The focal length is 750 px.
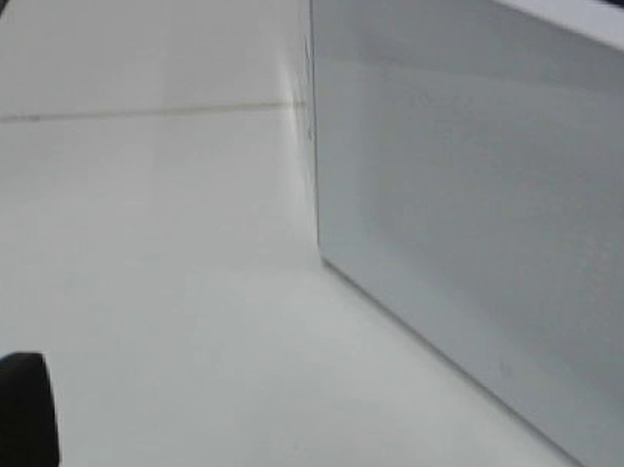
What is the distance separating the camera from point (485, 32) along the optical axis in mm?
339

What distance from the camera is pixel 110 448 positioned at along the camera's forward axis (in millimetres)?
458

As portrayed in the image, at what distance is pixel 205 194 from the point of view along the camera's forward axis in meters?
0.629

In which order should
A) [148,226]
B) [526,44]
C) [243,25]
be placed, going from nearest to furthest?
[526,44] → [148,226] → [243,25]

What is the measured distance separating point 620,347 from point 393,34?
0.194 m

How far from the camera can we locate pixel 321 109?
1.546ft

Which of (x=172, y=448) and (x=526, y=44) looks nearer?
(x=526, y=44)

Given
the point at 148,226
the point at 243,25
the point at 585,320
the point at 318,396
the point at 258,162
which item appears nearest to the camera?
the point at 585,320

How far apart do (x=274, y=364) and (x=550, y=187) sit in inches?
8.97

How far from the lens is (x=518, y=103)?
1.123 ft

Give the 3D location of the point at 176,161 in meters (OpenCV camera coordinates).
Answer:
(-0.119, -0.064, 0.667)

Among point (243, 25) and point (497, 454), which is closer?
point (497, 454)

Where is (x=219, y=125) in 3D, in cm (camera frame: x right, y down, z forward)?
(-8.7, -10.2, 70.5)

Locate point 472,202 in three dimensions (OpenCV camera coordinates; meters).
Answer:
(0.087, -0.017, 0.399)

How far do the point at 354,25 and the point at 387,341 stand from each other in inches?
8.38

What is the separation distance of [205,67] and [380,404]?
0.449 m

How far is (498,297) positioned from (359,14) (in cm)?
17.5

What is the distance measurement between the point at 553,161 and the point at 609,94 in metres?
0.047

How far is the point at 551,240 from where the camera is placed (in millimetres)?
365

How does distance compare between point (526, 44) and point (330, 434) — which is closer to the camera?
point (526, 44)

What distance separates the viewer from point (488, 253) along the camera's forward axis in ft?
1.338

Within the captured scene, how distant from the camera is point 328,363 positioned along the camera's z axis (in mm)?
493

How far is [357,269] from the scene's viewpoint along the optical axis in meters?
0.530
